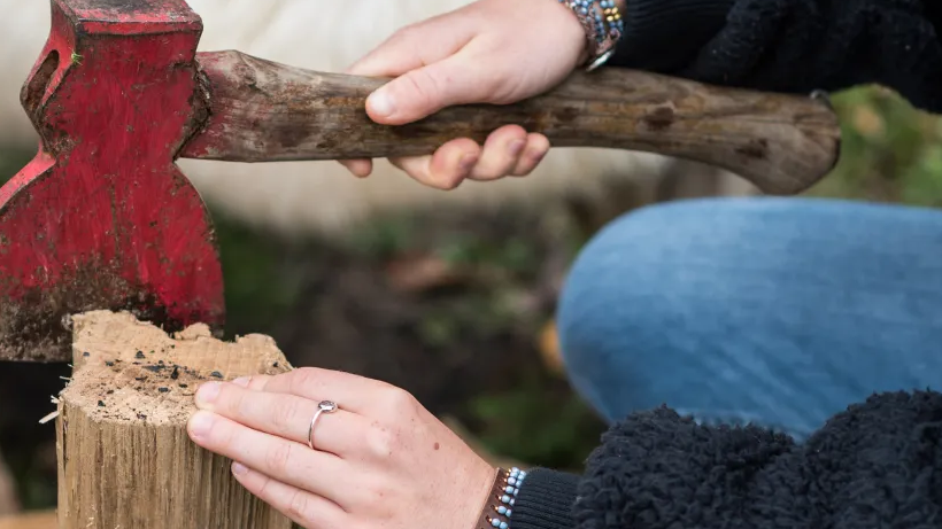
[request] camera distance: pixel column 654, row 311 less than the wooden axe handle at column 563, row 117? Return a boolean.
[reply] false
[request] At what distance from the camera does pixel column 588, row 114 appear? [millimeters]
[reply] 880 mm
[request] At what distance from the camera does pixel column 682, row 301 appear? [millimeters]
[reply] 1034 mm
[request] Roughly how far is pixel column 588, row 114 from the wooden axe handle at column 563, row 117 in the actual scene? [millimeters]
[reply] 12 mm
[request] Is pixel column 169, row 395 less than 1000 mm out from the lens? Return a boolean.
[reply] true
